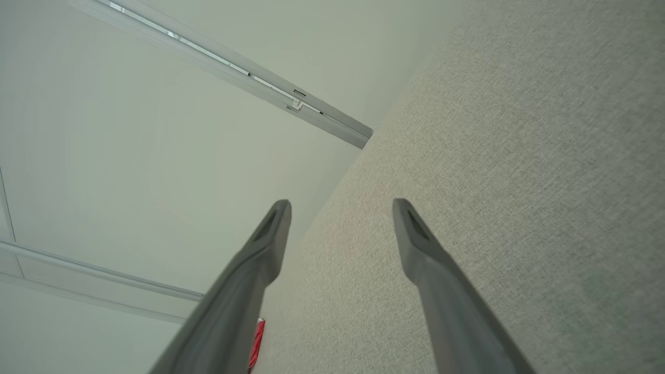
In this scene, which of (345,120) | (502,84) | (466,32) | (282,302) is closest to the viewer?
(502,84)

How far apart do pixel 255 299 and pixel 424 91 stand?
342 mm

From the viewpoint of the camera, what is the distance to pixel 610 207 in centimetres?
12.6

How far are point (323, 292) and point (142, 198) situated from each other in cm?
83.4

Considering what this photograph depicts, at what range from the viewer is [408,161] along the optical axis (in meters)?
0.297

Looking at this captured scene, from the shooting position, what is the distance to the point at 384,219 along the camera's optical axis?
292mm

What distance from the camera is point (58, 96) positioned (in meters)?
0.679

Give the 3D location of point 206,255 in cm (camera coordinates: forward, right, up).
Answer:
(104.3, -51.2, -28.4)

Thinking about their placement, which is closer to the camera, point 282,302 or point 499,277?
point 499,277

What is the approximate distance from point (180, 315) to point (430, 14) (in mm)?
1402

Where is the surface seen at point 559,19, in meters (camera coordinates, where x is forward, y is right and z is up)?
(0.192, 0.180, 0.133)

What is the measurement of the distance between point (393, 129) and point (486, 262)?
0.803 ft

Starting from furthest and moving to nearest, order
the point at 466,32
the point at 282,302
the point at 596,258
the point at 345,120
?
the point at 345,120 > the point at 282,302 > the point at 466,32 > the point at 596,258

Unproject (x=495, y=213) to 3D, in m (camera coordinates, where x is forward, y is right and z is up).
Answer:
(0.180, 0.116, -0.019)

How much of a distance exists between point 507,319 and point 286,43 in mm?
699

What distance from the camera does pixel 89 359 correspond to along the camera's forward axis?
82.5 centimetres

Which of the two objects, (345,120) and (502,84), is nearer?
(502,84)

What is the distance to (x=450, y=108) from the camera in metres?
0.270

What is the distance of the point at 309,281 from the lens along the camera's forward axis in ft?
1.379

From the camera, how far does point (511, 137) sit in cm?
19.1

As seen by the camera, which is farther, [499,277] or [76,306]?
[76,306]

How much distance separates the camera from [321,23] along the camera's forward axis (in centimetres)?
62.0

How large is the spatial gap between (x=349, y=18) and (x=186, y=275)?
1155 millimetres
